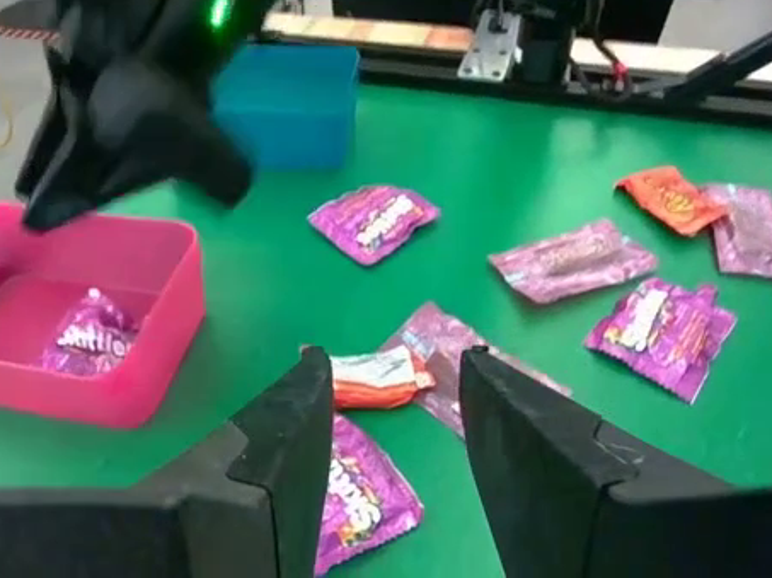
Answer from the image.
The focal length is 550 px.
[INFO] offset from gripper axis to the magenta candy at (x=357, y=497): 0.6 cm left, 15.0 cm down.
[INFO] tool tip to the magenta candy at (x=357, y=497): 20.1 cm.
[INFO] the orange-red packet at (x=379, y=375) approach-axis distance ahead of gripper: 19.7 cm.
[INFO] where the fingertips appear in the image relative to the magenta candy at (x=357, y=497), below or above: Above.
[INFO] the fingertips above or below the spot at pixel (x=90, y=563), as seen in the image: Above.
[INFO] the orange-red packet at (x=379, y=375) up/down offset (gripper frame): 11.5 cm down.
